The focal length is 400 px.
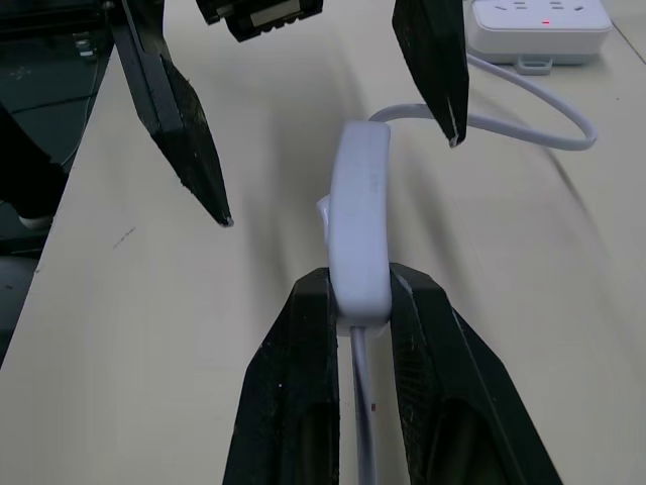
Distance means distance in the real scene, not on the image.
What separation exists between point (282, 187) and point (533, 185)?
14.8 centimetres

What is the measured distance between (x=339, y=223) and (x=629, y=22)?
37.9cm

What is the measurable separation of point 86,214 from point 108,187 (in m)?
0.02

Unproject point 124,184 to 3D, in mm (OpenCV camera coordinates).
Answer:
(-116, -35, 238)

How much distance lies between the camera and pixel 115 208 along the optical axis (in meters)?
0.23

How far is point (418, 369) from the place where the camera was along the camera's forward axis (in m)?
0.07

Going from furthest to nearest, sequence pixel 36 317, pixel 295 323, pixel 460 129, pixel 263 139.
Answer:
pixel 263 139
pixel 36 317
pixel 460 129
pixel 295 323

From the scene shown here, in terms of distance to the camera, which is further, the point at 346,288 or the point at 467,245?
the point at 467,245

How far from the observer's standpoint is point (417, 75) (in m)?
0.13

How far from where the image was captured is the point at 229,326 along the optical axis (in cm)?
18.9

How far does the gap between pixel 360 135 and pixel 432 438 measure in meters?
0.07

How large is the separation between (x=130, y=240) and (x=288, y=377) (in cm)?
18.3

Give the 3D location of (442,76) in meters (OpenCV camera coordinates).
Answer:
(0.036, -0.048, 0.114)

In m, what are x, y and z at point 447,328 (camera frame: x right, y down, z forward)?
(0.022, 0.015, 0.069)

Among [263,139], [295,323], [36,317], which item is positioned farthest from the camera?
[263,139]

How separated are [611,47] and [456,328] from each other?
1.147 feet

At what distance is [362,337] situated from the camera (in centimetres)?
8.5

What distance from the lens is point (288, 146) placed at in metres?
0.25

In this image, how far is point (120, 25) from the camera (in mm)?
108

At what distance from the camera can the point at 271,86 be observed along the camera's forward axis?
28.1 cm

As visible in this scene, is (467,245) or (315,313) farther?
(467,245)

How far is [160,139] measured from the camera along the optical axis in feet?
0.35

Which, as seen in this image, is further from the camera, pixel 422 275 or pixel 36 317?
pixel 36 317
